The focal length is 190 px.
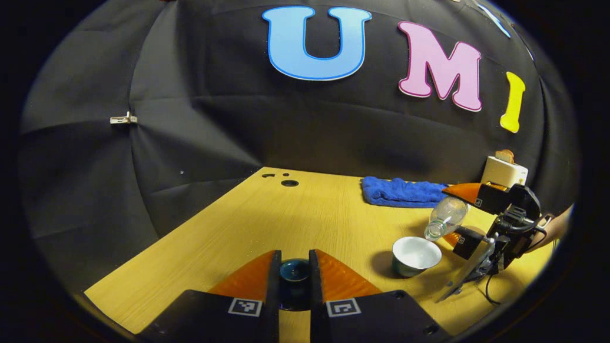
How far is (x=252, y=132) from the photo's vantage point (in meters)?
0.649

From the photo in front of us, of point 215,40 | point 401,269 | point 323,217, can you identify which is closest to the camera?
point 401,269

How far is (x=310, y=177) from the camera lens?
0.684m

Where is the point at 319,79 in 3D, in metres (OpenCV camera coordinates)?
(0.046, -0.306, 0.503)

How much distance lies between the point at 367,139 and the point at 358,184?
178 millimetres

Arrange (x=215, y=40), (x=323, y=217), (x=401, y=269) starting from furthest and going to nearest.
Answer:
(x=215, y=40) → (x=323, y=217) → (x=401, y=269)

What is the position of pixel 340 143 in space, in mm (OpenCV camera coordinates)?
(117, -103, 621)

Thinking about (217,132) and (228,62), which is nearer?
(228,62)

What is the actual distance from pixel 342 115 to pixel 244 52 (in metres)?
0.404

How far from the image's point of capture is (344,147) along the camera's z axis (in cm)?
62.6

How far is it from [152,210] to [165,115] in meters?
0.401

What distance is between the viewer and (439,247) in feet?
0.907

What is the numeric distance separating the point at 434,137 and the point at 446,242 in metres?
0.415

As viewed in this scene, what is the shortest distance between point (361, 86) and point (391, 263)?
1.710 ft

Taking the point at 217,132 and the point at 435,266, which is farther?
the point at 217,132

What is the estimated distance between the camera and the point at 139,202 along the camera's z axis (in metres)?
0.460

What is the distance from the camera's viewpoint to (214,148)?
66.8 cm

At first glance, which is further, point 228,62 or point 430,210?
point 228,62

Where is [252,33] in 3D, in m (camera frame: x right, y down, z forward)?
(-0.162, -0.503, 0.441)

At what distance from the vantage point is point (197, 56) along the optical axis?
484 mm

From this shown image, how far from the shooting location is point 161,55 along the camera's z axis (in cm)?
40.9

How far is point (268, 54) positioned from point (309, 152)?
0.401 metres

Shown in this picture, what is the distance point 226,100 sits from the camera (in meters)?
0.585
